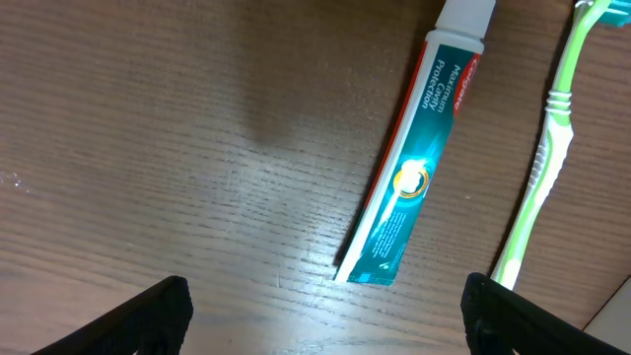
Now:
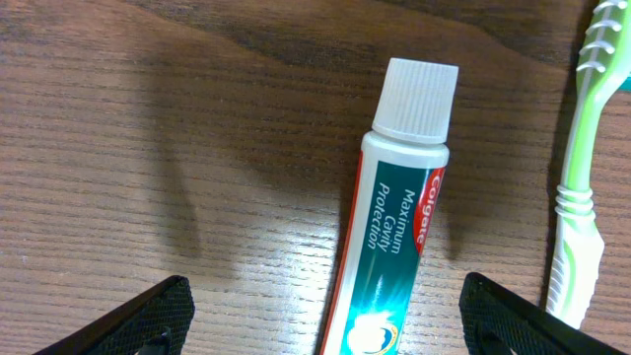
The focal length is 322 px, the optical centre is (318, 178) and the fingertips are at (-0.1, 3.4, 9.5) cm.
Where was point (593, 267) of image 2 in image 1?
[563, 152]
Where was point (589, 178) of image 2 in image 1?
[570, 84]
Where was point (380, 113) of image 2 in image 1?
[444, 14]
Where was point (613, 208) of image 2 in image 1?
[583, 116]
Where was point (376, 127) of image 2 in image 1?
[439, 25]
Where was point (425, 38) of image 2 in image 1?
out of view
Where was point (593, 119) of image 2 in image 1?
[579, 41]
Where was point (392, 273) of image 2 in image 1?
[434, 129]
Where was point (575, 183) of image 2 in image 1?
[561, 87]
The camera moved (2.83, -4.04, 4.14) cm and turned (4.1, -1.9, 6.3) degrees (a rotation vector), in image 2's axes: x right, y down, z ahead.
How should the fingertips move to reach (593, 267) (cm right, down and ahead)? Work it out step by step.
Same point in image 1: (563, 152)
Lens distortion: small
Corrected for the turn = (563, 152) rotated by (-4.1, 1.9, -6.3) degrees = (575, 147)
Disparity in y = 147 − 267 = -120 px
Pixels from centre = 147 − 178 = -31 px
Depth = (focal length × move down − pixels from centre × move ahead) ÷ disparity = (322 × (-4.04) − (-31) × 4.14) ÷ (-120) = (-1300.88 − (-128.34)) ÷ (-120) = -1172.54 ÷ (-120) = 9.8 cm
Right of the camera ≈ 8.5 cm
Down from the camera ≈ 2.8 cm
Offset = (right, down, depth) − fingertips = (8.5, 2.8, 9.8) − (-0.1, 3.4, 9.5) = (8.6, -0.6, 0.3) cm
If I closed now, would that point be between the fingertips? no
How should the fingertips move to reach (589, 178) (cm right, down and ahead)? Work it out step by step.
Same point in image 1: (570, 84)
Lens distortion: small
Corrected for the turn = (570, 84) rotated by (-4.1, 1.9, -6.3) degrees = (571, 79)
Disparity in y = 79 − 178 = -99 px
Pixels from centre = 79 − 178 = -99 px
Depth = (focal length × move down − pixels from centre × move ahead) ÷ disparity = (322 × (-4.04) − (-99) × 4.14) ÷ (-99) = (-1300.88 − (-409.86)) ÷ (-99) = -891.02 ÷ (-99) = 9.0 cm
Right of the camera = (x − centre x) × depth ÷ focal length = (589 − 318) × 9.0 ÷ 322 = 7.6 cm
Down from the camera = (y − centre y) × depth ÷ focal length = (178 − 178) × 9.0 ÷ 322 = 0.0 cm
Offset = (right, down, depth) − fingertips = (7.6, 0.0, 9.0) − (-0.1, 3.4, 9.5) = (7.7, -3.4, -0.5) cm
If I closed now, would that point be between the fingertips? no
